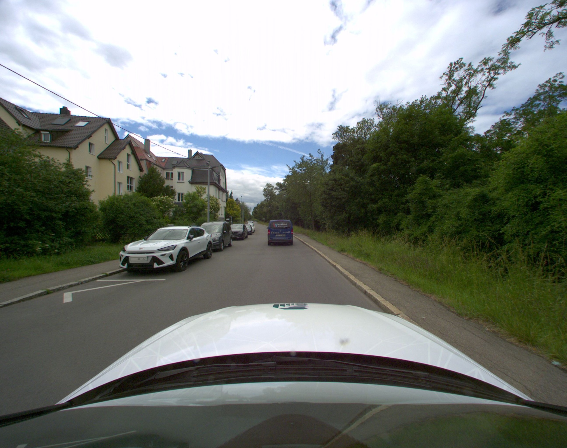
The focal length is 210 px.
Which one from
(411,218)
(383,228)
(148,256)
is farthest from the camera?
(383,228)

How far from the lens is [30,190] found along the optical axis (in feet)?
25.1

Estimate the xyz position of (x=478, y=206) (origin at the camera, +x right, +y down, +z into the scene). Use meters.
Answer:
(7.20, -0.62, 7.98)

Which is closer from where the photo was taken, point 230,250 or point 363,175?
point 230,250

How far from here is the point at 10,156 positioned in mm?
6939

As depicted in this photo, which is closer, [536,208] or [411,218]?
[536,208]

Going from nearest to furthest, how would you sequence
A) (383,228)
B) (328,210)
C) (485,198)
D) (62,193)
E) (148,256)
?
(148,256)
(485,198)
(62,193)
(383,228)
(328,210)

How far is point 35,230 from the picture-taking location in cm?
780

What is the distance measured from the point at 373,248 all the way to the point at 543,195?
5566mm

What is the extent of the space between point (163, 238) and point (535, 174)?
396 inches

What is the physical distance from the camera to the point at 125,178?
29216 millimetres

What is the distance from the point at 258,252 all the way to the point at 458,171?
1406cm

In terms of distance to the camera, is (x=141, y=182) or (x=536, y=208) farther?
(x=141, y=182)

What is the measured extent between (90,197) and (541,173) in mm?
15878

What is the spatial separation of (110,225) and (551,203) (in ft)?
62.8

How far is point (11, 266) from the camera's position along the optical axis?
5.01 m

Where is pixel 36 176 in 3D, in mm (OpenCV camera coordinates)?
(-9298, -1688, 7849)

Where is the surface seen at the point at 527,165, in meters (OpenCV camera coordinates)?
(6.02, -1.42, 5.31)

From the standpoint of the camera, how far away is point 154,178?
3210 centimetres

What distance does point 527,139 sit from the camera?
4640 mm

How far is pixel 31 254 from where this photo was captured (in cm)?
598

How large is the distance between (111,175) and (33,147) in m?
22.6

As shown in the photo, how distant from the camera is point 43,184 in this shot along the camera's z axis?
25.3 ft
